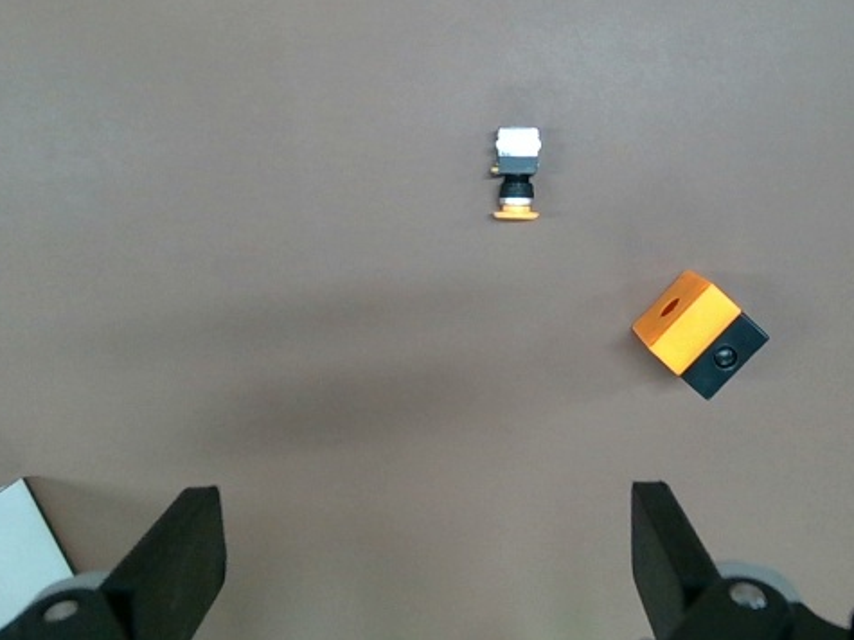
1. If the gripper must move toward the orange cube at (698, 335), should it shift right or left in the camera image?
right
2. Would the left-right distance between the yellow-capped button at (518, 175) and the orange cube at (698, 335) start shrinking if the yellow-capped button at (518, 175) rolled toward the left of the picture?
no
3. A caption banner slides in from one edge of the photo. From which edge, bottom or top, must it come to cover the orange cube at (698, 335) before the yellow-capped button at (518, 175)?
bottom
